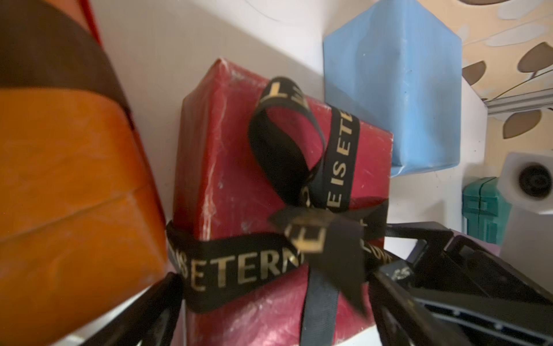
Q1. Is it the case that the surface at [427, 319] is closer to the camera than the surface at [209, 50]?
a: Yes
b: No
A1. a

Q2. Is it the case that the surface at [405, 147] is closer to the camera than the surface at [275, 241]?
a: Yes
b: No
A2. b

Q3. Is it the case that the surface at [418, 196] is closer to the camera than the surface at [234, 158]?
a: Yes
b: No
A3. b

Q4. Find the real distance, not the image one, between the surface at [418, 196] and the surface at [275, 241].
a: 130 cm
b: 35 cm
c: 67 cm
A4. b

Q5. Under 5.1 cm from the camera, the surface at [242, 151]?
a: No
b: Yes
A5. a

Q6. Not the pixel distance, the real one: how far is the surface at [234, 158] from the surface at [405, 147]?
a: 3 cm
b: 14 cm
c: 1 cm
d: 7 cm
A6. b

